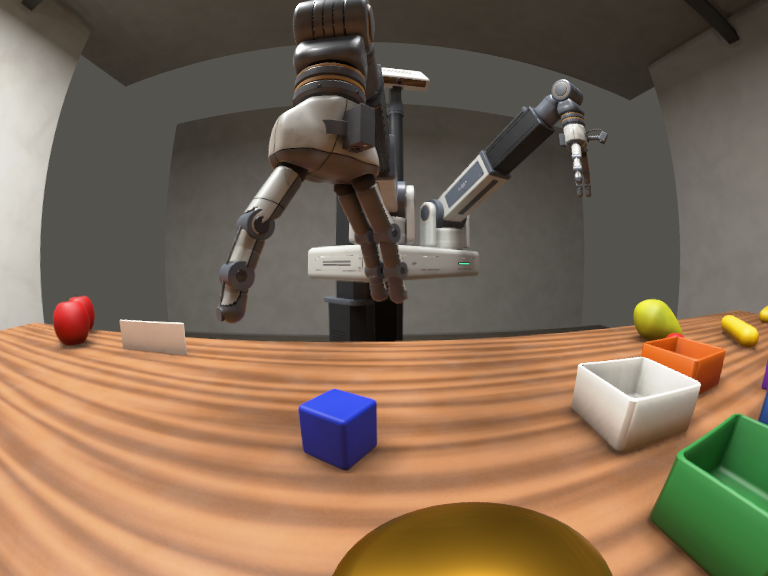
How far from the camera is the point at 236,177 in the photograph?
4.194 meters

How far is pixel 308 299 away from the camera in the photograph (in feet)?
14.492

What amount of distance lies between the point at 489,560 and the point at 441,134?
5011 millimetres

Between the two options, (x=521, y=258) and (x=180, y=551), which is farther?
(x=521, y=258)

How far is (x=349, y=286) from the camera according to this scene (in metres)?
1.021

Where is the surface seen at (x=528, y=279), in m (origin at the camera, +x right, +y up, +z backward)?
(2.334, 0.137, -4.606)

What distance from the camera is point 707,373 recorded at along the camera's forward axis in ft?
0.699

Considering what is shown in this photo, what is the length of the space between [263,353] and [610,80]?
456.0 cm

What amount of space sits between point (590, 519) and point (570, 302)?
5.543 meters

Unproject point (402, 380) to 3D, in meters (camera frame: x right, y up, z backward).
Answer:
(0.024, -0.118, -0.381)

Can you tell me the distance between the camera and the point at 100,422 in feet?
0.630

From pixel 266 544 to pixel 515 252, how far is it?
4980mm

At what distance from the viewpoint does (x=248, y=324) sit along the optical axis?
14.398 feet

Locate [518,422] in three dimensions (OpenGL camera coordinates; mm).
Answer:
(128, -128, -255)

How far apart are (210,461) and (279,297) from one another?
14.547ft

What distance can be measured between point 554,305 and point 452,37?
427.9 centimetres

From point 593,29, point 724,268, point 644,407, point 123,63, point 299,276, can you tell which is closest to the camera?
point 644,407

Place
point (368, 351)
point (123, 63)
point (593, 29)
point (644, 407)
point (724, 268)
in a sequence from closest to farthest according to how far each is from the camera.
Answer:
point (644, 407) → point (368, 351) → point (724, 268) → point (593, 29) → point (123, 63)

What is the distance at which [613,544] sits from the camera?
92 mm

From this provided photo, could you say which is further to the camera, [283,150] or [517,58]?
[517,58]

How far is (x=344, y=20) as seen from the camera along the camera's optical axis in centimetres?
18.8

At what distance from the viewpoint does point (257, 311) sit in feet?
14.378

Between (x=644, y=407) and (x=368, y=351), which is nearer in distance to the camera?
(x=644, y=407)
